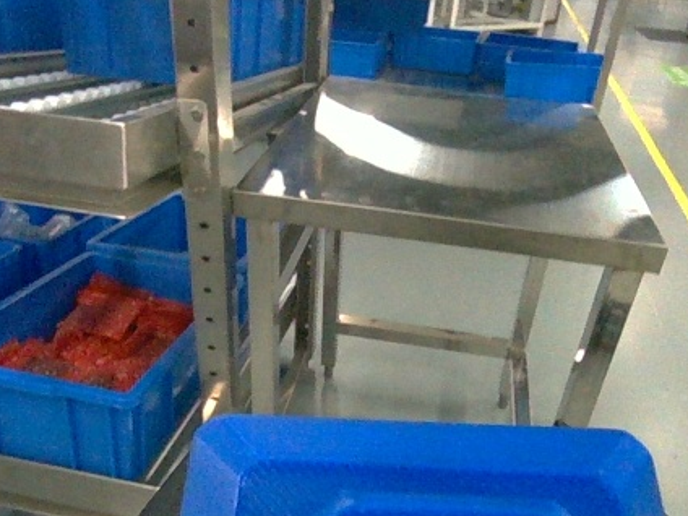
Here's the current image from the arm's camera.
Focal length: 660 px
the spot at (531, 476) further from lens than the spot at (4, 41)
nope
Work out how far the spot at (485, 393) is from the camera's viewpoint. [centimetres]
about 174.5 centimeters
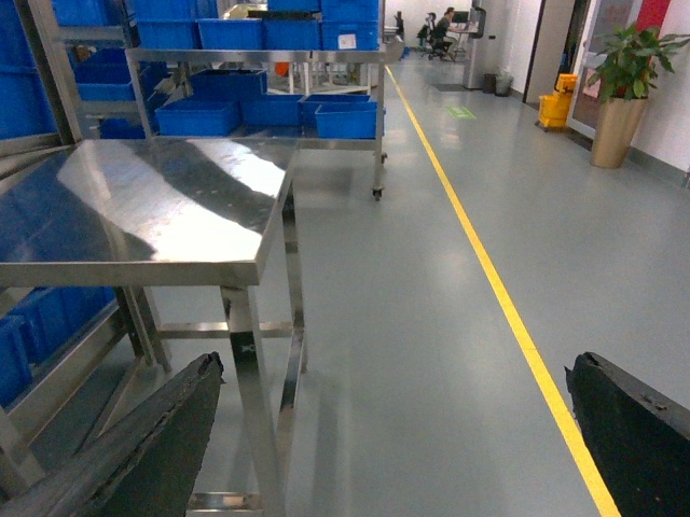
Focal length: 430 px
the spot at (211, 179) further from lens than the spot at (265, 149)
nope
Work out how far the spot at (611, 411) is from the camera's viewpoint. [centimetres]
about 8.5 centimeters
